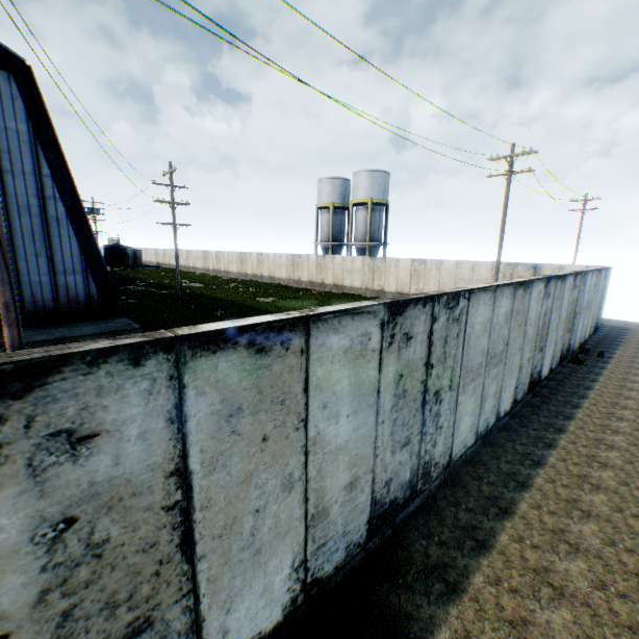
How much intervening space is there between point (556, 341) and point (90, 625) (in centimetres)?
1322

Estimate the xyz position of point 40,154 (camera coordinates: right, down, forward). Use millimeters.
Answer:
(-12310, -7272, 14593)

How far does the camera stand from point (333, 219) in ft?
134

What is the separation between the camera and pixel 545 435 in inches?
327

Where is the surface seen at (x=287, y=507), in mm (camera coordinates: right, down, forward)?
(-325, 1920, 3405)

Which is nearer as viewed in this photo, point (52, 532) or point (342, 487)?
point (52, 532)

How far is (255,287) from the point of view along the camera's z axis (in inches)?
1378

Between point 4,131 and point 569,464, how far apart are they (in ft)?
73.5

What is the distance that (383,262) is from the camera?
2844cm

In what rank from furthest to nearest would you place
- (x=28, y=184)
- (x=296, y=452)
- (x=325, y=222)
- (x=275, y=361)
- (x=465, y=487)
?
(x=325, y=222), (x=28, y=184), (x=465, y=487), (x=296, y=452), (x=275, y=361)

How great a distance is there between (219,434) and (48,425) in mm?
1135

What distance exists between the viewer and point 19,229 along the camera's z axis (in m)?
14.5

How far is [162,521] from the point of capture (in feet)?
8.14

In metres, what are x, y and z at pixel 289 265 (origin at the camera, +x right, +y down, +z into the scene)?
(-3.35, -6.06, 37.54)

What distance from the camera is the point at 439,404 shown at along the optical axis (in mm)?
5576

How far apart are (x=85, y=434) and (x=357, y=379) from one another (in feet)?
8.61

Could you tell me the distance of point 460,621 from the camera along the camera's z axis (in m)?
4.08

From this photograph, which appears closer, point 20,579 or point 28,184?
point 20,579

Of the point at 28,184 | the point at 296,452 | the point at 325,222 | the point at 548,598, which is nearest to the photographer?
the point at 296,452

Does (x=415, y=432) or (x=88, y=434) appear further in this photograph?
(x=415, y=432)

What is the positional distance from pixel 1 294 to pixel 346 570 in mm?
6249

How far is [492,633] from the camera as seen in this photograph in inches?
156

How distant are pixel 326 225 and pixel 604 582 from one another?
39.8m
